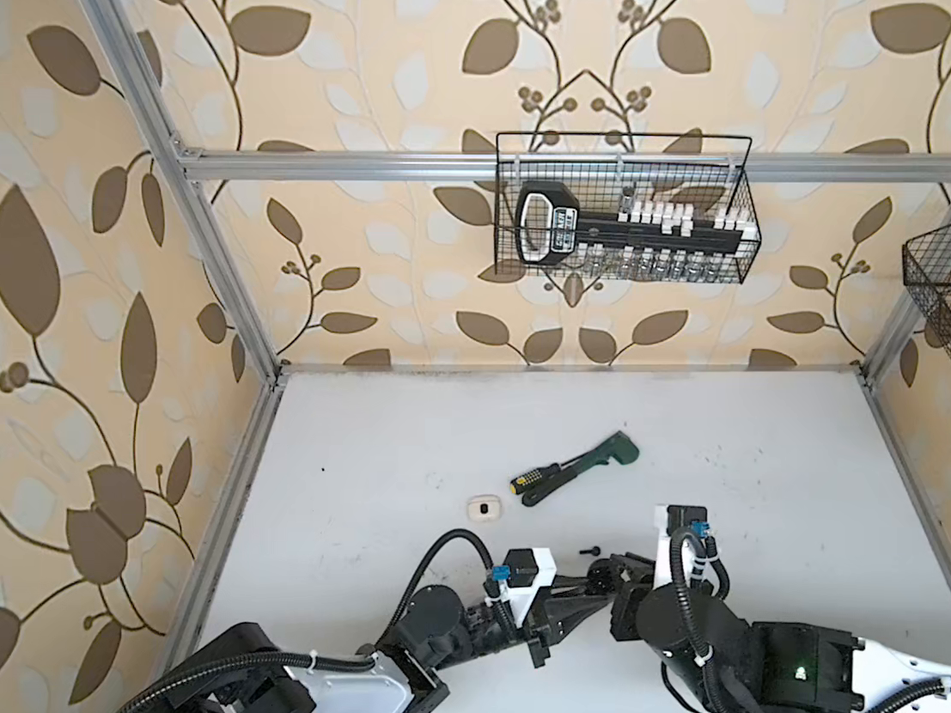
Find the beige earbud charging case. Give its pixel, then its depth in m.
(479, 508), 1.003 m
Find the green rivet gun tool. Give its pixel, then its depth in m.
(534, 484), 1.038 m
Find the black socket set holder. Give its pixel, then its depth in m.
(551, 226), 0.849 m
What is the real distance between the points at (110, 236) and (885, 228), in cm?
113.6
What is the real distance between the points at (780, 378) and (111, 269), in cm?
111.0
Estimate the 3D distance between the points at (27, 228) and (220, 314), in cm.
41.7
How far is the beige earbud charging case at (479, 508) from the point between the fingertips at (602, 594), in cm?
32.8
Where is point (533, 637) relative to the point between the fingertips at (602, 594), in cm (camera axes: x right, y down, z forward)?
-8.0, 3.3, -5.4
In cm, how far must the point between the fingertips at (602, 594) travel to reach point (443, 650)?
19.2
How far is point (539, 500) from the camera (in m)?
1.040
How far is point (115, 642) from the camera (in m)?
0.833
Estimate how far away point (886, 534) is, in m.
0.993
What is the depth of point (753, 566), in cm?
97.6
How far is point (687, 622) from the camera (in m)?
0.467
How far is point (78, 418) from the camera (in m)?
0.768
